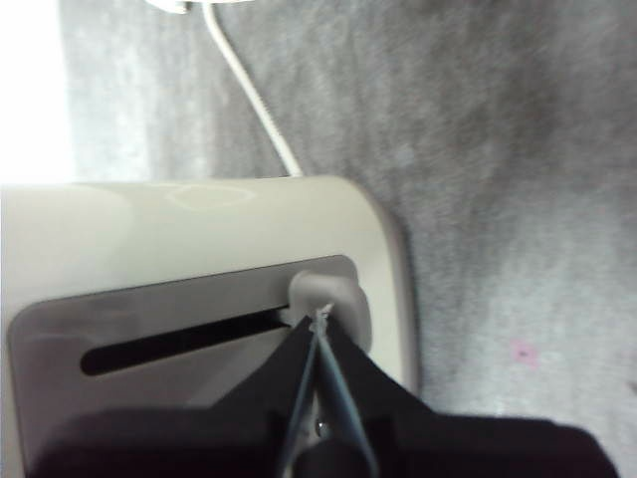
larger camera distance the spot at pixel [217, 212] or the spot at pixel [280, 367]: The spot at pixel [217, 212].
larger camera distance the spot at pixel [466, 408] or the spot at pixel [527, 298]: The spot at pixel [466, 408].
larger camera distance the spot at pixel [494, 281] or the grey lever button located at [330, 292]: The spot at pixel [494, 281].
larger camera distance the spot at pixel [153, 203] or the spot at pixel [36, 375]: The spot at pixel [153, 203].
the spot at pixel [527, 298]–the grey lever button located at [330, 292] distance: 76 mm.
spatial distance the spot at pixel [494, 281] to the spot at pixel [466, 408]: 60 mm.
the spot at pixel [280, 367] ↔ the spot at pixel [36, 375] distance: 63 mm.
